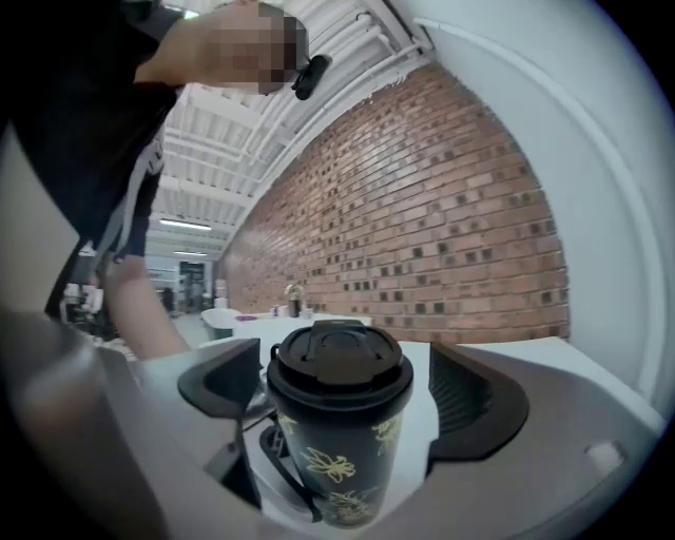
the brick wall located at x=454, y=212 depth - 0.5 metres
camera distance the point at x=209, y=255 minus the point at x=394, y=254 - 3.0 metres
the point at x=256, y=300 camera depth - 2.3 metres
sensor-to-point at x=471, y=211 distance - 0.5 metres
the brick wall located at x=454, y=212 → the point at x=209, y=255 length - 5.2 metres
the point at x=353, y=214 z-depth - 0.9 metres
